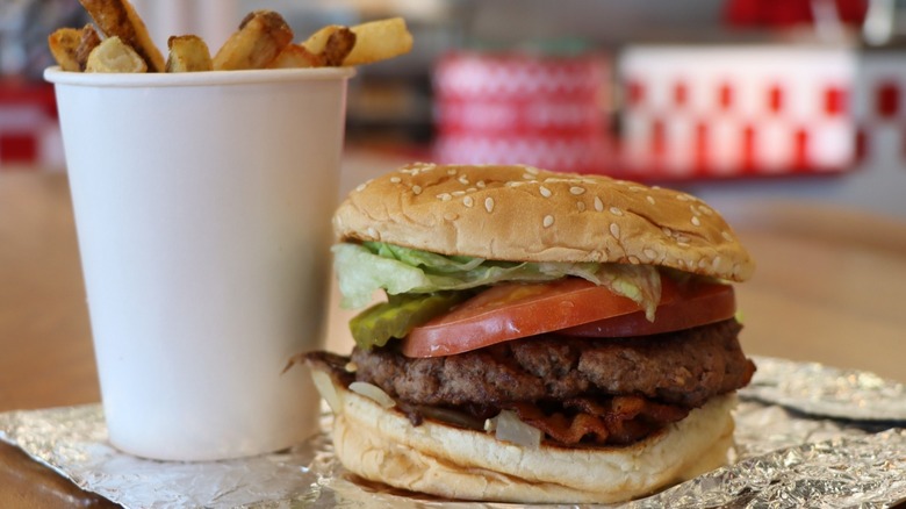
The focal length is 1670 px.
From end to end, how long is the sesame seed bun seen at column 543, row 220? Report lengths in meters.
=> about 0.102 m
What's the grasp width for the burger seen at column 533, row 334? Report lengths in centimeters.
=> about 11.3 cm
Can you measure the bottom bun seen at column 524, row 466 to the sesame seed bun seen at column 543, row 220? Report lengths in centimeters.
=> about 6.3 cm
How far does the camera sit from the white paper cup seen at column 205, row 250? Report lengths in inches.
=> about 17.8 in
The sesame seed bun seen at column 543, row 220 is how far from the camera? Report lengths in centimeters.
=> about 42.4 cm
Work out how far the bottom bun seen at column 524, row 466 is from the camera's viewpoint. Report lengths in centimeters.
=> about 43.0 cm
